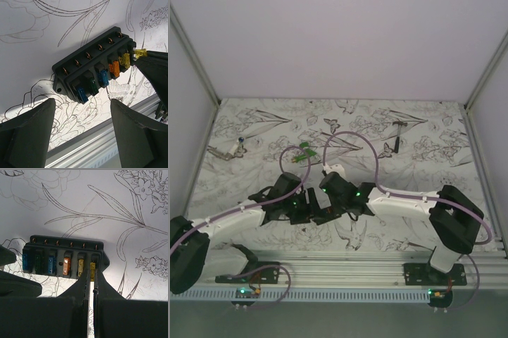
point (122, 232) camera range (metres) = 0.176
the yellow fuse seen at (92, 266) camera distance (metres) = 0.161
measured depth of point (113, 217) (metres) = 0.173
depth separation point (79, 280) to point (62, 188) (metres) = 0.066
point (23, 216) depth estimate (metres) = 0.188
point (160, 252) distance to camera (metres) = 0.175
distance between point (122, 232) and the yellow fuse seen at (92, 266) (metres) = 0.058
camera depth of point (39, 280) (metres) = 0.208
